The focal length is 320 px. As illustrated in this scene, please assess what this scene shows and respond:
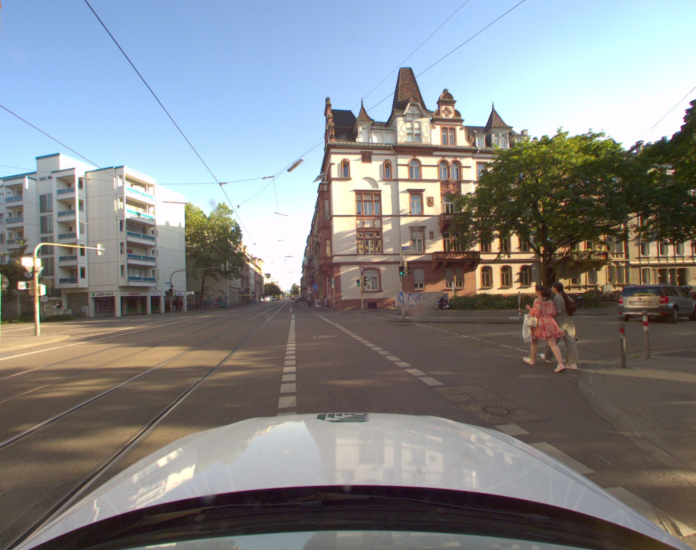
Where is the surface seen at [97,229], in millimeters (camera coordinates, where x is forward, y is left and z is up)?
(38896, 31279, 5555)

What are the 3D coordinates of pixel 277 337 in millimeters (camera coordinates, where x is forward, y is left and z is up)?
(11889, 2703, -2355)

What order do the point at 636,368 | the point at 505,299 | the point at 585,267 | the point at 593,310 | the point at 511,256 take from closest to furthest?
the point at 636,368 → the point at 593,310 → the point at 505,299 → the point at 511,256 → the point at 585,267

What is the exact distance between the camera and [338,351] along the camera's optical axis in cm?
848

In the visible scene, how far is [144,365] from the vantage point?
7.41m

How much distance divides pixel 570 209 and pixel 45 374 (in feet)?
84.4

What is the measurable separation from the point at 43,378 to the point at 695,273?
59.5 m

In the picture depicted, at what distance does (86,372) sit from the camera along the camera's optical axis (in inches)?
267

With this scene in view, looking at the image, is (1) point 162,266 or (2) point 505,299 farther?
(1) point 162,266

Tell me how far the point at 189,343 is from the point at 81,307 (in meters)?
39.3

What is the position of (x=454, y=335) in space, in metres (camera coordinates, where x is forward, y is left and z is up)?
(11.41, -3.80, -2.15)

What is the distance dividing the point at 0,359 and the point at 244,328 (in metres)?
8.88

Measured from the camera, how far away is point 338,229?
33.0 meters

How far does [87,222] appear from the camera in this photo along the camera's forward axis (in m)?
39.3

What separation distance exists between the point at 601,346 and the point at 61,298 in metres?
53.5

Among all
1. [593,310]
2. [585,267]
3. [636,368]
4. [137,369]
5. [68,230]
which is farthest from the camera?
[68,230]

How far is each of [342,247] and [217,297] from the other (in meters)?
41.5

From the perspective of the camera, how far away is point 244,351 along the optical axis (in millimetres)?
8933

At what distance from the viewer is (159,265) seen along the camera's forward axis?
1762 inches

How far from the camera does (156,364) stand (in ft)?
24.6

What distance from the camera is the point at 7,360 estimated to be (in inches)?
352

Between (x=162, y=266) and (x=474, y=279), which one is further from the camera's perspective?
(x=162, y=266)
